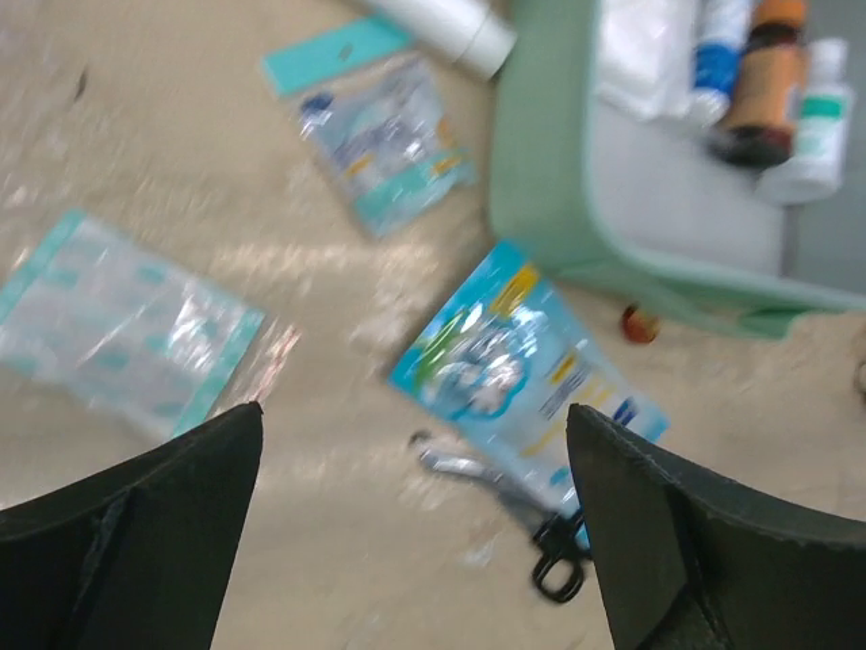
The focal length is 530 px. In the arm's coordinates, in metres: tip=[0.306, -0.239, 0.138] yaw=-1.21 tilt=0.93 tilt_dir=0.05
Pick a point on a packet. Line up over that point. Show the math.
Packet: at (504, 359)
Spot straight below the gripper: (328, 385)
Offset right in the image ≈ 0.089 m
Offset up in the image ≈ 0.012 m
Image right, in the arm's axes = (cos(yaw), sin(yaw)) = (cos(-1.21), sin(-1.21)) = (0.353, -0.936)
Image up, in the arm's axes = (-sin(yaw), cos(yaw)) = (0.936, 0.353)
Move = offset right × image right + offset up × image up = 0.089 × (0.353, -0.936) + 0.012 × (0.936, 0.353) = (0.043, -0.079) m
New position = tip + move = (0.306, -0.239) + (0.043, -0.079) = (0.349, -0.318) m
Length of the move = √(0.043² + (-0.079)²) = 0.090 m
Already lined up (within 0.02 m)? 0.090 ≥ 0.02, so no
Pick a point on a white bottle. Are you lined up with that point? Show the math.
White bottle: at (809, 176)
Spot straight below the gripper: (328, 385)
Offset right in the image ≈ 0.293 m
Offset up in the image ≈ 0.129 m
Image right, in the arm's axes = (cos(yaw), sin(yaw)) = (cos(-1.21), sin(-1.21)) = (0.353, -0.936)
Image up, in the arm's axes = (-sin(yaw), cos(yaw)) = (0.936, 0.353)
Move = offset right × image right + offset up × image up = 0.293 × (0.353, -0.936) + 0.129 × (0.936, 0.353) = (0.224, -0.229) m
New position = tip + move = (0.306, -0.239) + (0.224, -0.229) = (0.530, -0.468) m
Length of the move = √(0.224² + (-0.229)²) = 0.320 m
Lined up (within 0.02 m)? 0.320 ≥ 0.02, so no
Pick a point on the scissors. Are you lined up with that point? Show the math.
Scissors: at (555, 531)
Spot straight below the gripper: (328, 385)
Offset right in the image ≈ 0.135 m
Offset up in the image ≈ -0.088 m
Image right, in the arm's axes = (cos(yaw), sin(yaw)) = (cos(-1.21), sin(-1.21)) = (0.353, -0.936)
Image up, in the arm's axes = (-sin(yaw), cos(yaw)) = (0.936, 0.353)
Move = offset right × image right + offset up × image up = 0.135 × (0.353, -0.936) + (-0.088) × (0.936, 0.353) = (-0.035, -0.157) m
New position = tip + move = (0.306, -0.239) + (-0.035, -0.157) = (0.271, -0.396) m
Length of the move = √((-0.035)² + (-0.157)²) = 0.161 m
Lined up (within 0.02 m)? 0.161 ≥ 0.02, so no
